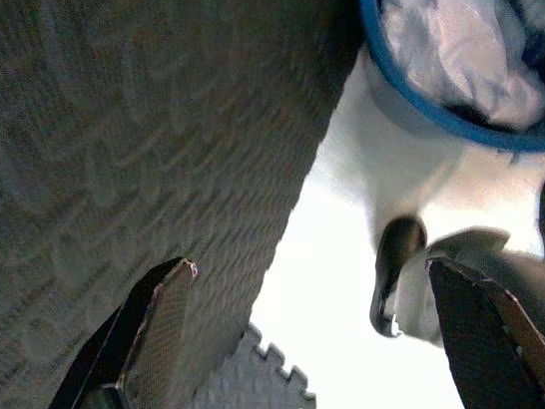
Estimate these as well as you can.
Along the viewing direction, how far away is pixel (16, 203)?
The depth is 12.8 centimetres.

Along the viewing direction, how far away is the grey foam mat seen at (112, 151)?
The depth is 15.5 centimetres.

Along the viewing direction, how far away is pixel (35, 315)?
The depth is 14.9 centimetres.

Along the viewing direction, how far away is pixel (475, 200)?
The depth is 58.3 centimetres.

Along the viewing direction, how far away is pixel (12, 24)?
The depth is 10.8 centimetres.

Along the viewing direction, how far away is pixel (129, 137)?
The depth is 16.1 centimetres.

